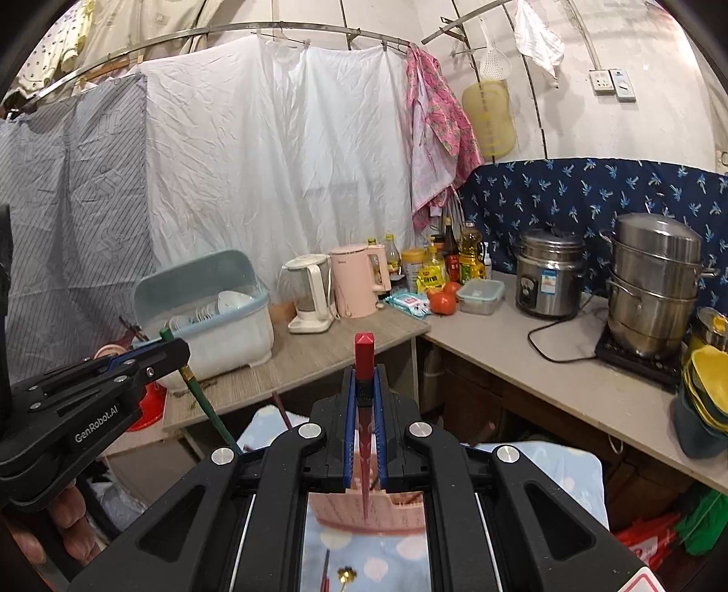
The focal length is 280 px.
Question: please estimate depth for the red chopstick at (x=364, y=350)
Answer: 10.5 cm

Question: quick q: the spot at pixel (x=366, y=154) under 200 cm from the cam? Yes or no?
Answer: Yes

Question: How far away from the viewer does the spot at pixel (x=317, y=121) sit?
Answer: 90.3 cm

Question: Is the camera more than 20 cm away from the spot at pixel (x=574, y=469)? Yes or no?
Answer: Yes

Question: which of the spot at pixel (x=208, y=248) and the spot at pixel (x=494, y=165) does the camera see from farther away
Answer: The spot at pixel (x=494, y=165)

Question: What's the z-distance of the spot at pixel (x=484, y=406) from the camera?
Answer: 87.4 cm

